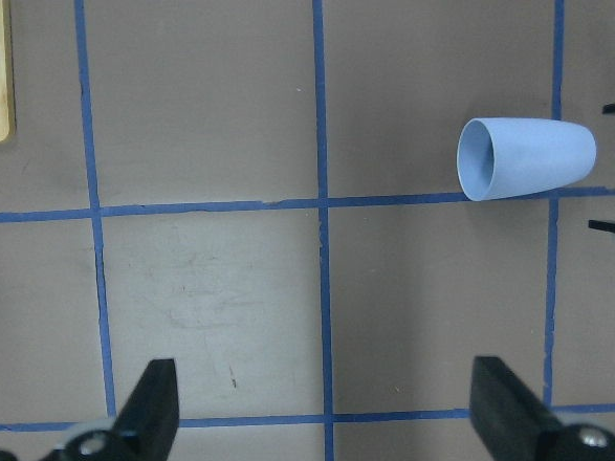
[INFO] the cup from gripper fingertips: 35 cm
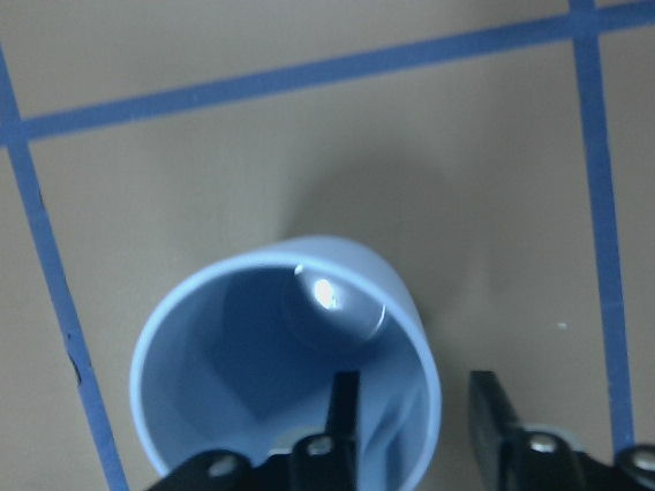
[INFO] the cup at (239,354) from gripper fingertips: 7 cm
